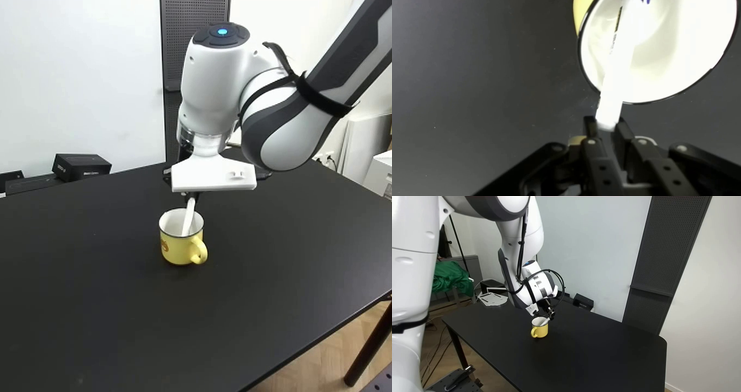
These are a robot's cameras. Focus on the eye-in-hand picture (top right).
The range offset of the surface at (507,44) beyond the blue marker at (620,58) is 0.084 metres.
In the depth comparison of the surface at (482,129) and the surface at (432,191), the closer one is the surface at (482,129).
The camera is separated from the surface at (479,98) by 0.277 metres.
